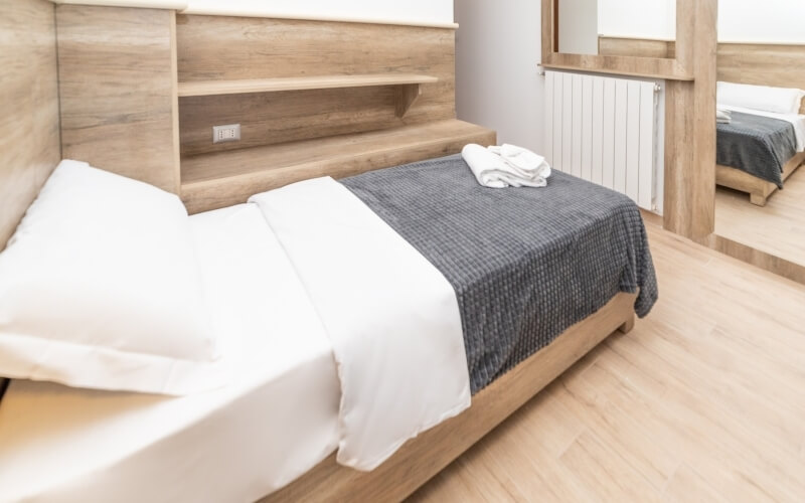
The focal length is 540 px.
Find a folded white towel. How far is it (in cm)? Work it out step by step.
Location: (499, 170)
Endpoints: (461, 154), (543, 186)
Size in pixels = √((543 - 461)² + (186 - 154)²) = 88 px
Physical size ≈ 31.9 cm
Distance from the camera = focal length × physical size / size in pixels = 540 × 31.9 / 88 = 195.8 cm
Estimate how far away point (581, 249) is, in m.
1.59
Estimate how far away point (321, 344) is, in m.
1.17
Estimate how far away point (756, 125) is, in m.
2.44
